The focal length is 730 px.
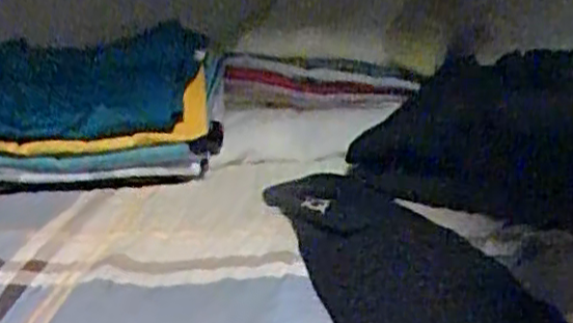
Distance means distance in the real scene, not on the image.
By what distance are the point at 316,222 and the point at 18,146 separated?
1.241ft

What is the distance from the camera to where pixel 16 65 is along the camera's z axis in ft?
2.96

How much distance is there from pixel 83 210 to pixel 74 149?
0.298ft

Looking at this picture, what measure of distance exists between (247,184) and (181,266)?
175 millimetres

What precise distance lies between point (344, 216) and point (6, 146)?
1.387 ft

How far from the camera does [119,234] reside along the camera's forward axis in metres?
0.72

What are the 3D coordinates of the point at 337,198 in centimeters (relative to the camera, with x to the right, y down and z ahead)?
(5.2, 3.8, 74.1)

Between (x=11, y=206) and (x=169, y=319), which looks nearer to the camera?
(x=169, y=319)

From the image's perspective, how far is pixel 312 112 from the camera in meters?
1.01

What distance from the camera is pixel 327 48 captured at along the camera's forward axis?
0.77 meters

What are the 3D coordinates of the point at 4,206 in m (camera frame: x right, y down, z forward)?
(-0.329, 0.052, 0.834)

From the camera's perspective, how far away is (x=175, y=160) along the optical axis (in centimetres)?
83.3

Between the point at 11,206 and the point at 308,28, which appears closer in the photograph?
the point at 308,28

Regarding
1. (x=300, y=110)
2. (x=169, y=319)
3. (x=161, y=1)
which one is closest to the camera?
(x=169, y=319)

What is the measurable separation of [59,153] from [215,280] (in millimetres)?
324

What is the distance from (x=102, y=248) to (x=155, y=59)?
9.34 inches

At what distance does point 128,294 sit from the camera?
0.61 metres

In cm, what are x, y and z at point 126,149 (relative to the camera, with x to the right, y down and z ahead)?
(-18.6, -1.5, 83.6)

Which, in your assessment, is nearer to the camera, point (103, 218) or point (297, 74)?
point (103, 218)

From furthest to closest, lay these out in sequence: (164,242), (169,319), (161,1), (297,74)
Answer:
(297,74)
(161,1)
(164,242)
(169,319)

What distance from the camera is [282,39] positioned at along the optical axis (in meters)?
0.84

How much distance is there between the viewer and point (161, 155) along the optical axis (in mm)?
832

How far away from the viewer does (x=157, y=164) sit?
838 mm
